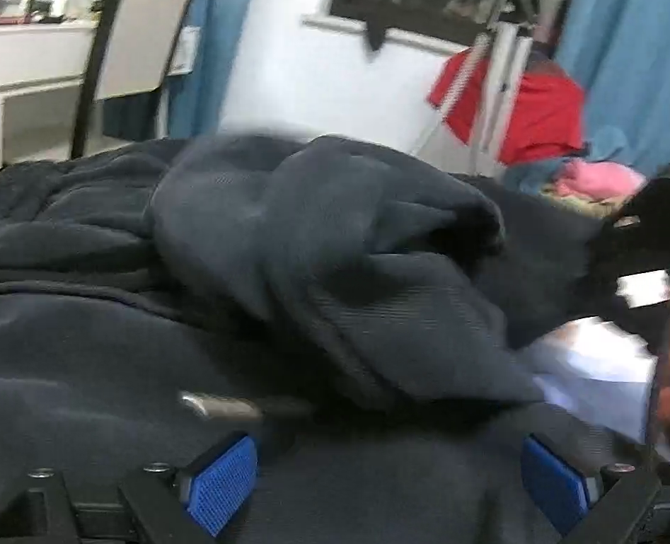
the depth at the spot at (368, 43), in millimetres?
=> approx. 1830 mm
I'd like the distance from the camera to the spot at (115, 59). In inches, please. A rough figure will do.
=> approx. 49 in
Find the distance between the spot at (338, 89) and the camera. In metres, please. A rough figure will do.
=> approx. 1.92 m
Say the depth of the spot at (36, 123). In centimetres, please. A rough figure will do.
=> approx. 158 cm
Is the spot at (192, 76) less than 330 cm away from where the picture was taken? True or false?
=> true
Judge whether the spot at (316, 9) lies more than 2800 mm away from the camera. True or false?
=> false
